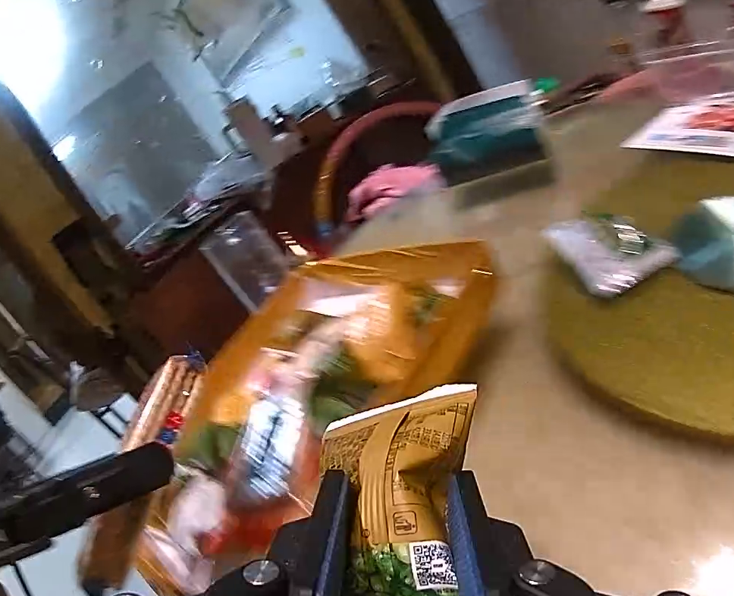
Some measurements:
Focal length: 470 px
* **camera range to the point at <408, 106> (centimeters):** 152
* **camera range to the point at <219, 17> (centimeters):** 283
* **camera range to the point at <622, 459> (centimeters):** 21
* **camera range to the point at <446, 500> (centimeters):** 11
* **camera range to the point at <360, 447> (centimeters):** 12
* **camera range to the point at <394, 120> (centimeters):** 156
